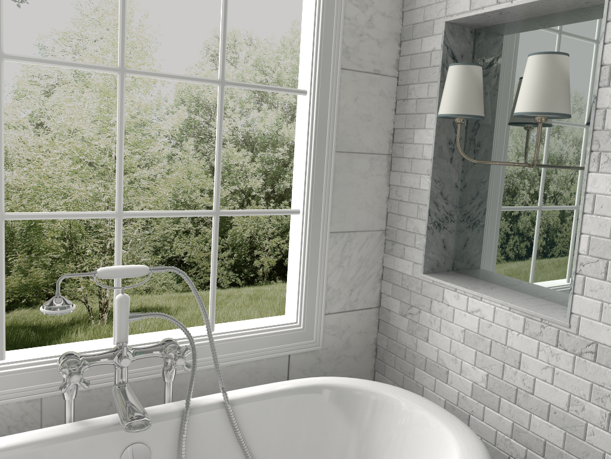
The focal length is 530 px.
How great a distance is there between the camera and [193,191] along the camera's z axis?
735 centimetres

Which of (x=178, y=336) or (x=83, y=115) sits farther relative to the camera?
(x=83, y=115)

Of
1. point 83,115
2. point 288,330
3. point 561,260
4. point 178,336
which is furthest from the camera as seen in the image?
point 83,115

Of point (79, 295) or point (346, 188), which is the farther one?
point (79, 295)

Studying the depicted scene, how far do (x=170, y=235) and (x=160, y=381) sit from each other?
535 cm

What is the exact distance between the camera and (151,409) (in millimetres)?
1842

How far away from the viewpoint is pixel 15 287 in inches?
251

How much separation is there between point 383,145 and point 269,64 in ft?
18.3

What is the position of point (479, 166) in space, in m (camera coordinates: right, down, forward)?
(0.76, -0.18, 2.31)

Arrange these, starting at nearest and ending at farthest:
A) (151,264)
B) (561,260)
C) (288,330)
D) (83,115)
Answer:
1. (561,260)
2. (288,330)
3. (83,115)
4. (151,264)

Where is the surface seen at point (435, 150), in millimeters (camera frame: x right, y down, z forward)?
(566, -247, 2295)

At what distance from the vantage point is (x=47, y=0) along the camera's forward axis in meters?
6.15

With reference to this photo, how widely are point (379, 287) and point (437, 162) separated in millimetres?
692

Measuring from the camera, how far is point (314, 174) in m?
2.32

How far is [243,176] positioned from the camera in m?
7.71

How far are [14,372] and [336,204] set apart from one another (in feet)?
4.62

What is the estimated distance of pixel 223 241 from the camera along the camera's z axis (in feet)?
25.2

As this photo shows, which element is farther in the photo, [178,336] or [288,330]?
[288,330]

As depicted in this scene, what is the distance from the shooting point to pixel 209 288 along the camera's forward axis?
25.2 feet

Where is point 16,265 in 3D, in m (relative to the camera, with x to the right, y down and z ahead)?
(-3.47, 0.70, 6.35)

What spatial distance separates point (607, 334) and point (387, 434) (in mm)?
870

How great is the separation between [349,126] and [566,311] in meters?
1.15

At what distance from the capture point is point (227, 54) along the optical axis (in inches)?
289
